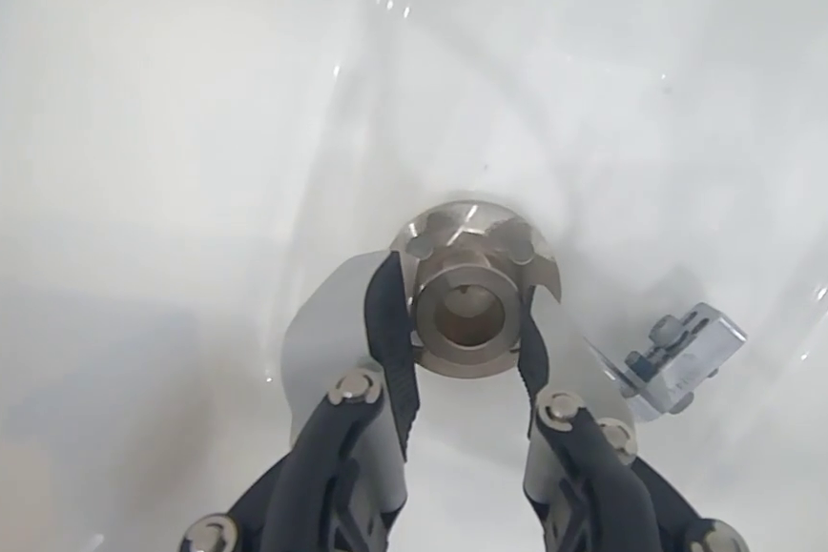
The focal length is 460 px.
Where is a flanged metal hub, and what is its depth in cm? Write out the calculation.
Location: (471, 256)
Endpoints: (461, 200), (501, 371)
Span in the image = sqrt((501 - 461)^2 + (371 - 200)^2) = 176 px
Actual span ≈ 5.4 cm
Distance = focal length * actual span / span in the image = 460 * 5.4 / 176 = 14.1 cm
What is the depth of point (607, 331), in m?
0.155
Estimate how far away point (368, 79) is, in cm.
13.1
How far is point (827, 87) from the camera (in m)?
0.125
